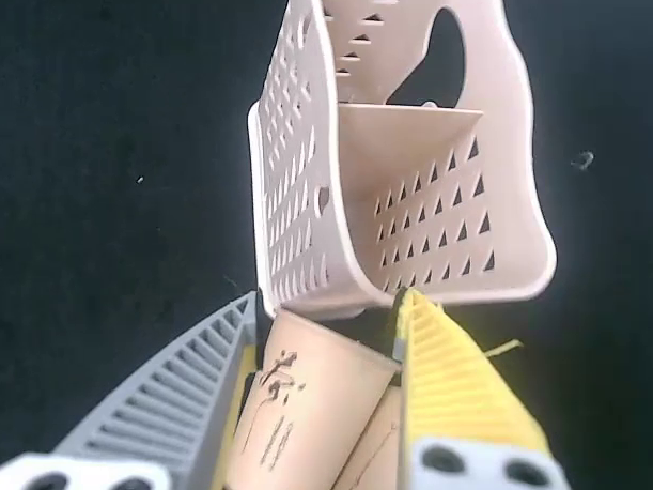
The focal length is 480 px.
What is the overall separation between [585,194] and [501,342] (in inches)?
5.49

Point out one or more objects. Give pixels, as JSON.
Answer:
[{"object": "cup", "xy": [301, 415]}, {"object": "basket", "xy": [408, 201]}]

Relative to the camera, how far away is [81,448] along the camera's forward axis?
80 millimetres

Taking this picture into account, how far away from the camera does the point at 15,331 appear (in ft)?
0.84

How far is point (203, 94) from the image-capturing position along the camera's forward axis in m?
0.32

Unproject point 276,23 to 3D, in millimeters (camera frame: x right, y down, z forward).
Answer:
(-36, -157, 341)

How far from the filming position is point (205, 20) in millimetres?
328

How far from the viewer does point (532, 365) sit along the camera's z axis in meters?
0.34

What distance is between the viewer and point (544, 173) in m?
0.37

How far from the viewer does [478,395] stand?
0.10 meters

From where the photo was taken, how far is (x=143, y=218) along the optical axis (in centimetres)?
28.8

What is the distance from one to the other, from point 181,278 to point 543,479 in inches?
9.51

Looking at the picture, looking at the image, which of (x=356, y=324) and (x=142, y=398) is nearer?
(x=142, y=398)

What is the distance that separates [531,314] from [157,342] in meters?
0.25

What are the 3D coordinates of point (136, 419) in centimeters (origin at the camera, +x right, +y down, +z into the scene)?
(-3.4, 3.1, 8.7)

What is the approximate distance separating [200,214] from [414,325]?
0.20m

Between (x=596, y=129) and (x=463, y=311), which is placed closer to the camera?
(x=463, y=311)

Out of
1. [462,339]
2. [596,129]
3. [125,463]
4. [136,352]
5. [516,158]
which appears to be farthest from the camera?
[596,129]
